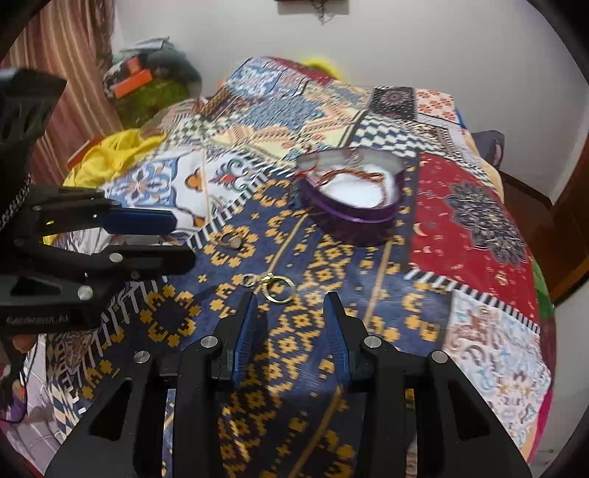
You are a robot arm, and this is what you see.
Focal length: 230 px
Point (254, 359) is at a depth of 11cm.
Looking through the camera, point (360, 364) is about 7cm away.
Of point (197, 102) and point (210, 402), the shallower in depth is point (210, 402).
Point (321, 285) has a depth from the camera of 14cm.
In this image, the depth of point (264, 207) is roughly 20cm.
